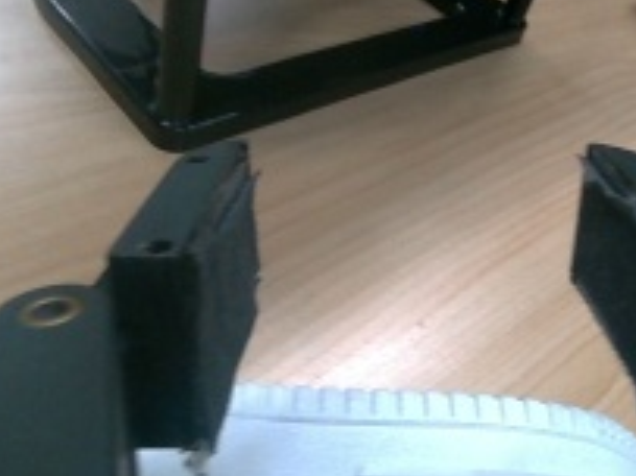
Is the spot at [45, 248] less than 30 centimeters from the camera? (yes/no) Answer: Yes.
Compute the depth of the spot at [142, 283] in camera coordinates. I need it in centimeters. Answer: 8.2 centimeters from the camera.
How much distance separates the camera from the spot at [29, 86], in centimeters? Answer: Somewhere near 30.4 centimeters.
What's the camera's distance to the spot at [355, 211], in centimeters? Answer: Close to 29.5 centimeters.
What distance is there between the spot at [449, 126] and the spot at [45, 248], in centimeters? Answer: 20.6 centimeters or so.
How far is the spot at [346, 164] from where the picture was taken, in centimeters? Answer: It's 31.5 centimeters away.
